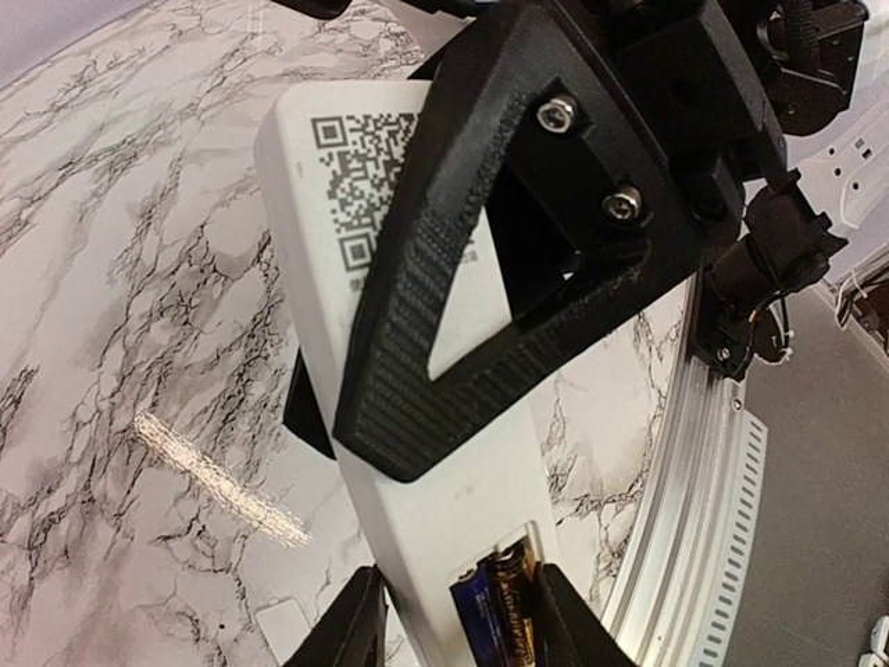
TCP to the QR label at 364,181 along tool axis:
1 centimetre
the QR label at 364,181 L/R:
Left
